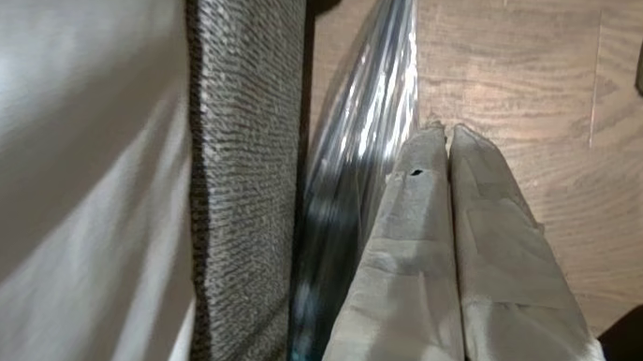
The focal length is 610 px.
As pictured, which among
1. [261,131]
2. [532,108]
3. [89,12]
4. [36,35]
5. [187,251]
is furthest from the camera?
[532,108]

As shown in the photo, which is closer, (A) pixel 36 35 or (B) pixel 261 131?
(A) pixel 36 35

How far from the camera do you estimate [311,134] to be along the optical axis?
1.907ft

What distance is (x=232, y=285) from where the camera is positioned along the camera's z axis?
31.1 cm

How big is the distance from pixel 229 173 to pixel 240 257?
50mm

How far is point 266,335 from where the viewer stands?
0.391 meters

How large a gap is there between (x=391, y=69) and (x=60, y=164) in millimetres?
416

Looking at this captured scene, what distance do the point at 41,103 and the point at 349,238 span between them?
1.288ft

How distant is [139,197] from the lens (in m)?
0.209

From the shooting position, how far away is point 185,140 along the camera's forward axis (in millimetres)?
251

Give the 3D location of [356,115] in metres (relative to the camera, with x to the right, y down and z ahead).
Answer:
(0.031, -0.058, 0.548)

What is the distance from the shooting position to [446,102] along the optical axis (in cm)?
56.6

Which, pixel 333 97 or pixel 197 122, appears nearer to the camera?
pixel 197 122

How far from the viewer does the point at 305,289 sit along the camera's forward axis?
0.527m

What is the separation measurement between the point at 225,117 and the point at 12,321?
0.497ft

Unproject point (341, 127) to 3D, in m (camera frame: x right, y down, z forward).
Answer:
(0.017, -0.047, 0.549)

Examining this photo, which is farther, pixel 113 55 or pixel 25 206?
pixel 113 55

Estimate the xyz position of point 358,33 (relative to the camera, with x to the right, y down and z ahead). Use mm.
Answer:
(34, -139, 572)

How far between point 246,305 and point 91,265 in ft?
0.548

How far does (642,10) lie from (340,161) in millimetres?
317

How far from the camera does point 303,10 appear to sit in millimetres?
454

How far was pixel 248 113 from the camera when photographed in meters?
0.316

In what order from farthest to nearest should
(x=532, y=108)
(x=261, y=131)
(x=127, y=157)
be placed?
1. (x=532, y=108)
2. (x=261, y=131)
3. (x=127, y=157)
